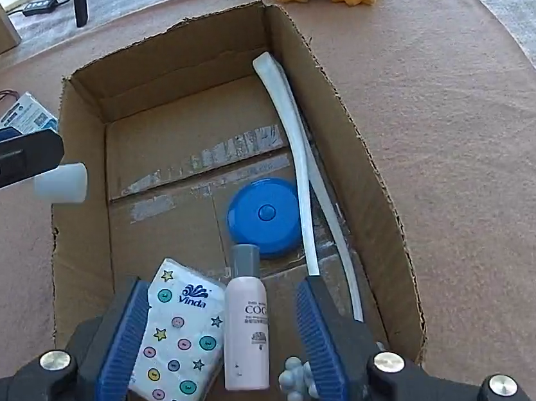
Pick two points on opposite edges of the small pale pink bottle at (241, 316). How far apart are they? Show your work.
True span: about 1.9 cm
Endpoints: (226, 317), (267, 316)
Span in pixels = sqrt((267 - 226)^2 + (317 - 316)^2) = 41 px
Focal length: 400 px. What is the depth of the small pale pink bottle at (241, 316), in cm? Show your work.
Distance = focal length * true span / span in pixels = 400 * 1.9 / 41 = 18.5 cm
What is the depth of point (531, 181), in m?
0.21
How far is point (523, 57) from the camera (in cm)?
25.4
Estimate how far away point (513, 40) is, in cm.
26.5
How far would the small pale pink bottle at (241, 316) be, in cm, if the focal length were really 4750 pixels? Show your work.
Distance = focal length * true span / span in pixels = 4750 * 1.9 / 41 = 220.1 cm
